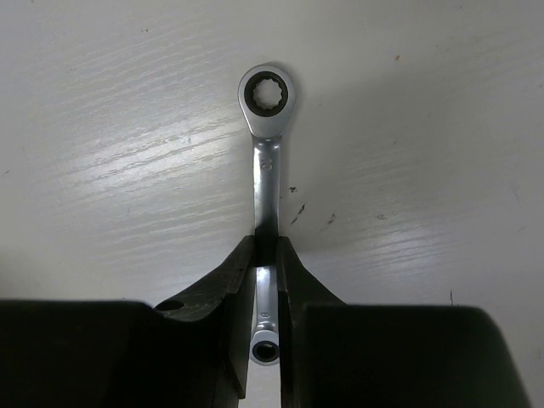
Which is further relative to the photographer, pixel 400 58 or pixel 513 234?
pixel 513 234

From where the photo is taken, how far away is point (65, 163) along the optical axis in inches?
5.56

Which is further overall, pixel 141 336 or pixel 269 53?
pixel 269 53

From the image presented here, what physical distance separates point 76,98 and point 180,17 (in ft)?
0.175

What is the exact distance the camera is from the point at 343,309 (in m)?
0.033

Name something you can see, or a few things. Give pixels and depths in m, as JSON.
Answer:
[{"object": "silver ratchet wrench", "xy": [266, 170], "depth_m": 0.135}]

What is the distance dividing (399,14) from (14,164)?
0.547 feet

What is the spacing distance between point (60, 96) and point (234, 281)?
0.349 feet

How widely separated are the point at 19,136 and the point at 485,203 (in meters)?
0.199

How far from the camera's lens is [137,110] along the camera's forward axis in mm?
133

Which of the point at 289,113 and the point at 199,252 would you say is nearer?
the point at 289,113

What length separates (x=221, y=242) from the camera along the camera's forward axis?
15.1 cm

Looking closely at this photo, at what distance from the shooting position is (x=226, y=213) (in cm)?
14.6

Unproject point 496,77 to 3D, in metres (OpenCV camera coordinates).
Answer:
(0.082, -0.047, 0.124)

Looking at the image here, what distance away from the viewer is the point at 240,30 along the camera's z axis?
0.122 meters

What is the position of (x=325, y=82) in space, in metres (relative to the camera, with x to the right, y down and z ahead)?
(0.018, -0.045, 0.127)

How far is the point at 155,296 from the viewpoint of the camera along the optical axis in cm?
16.1

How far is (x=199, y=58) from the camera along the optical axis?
12.5 cm
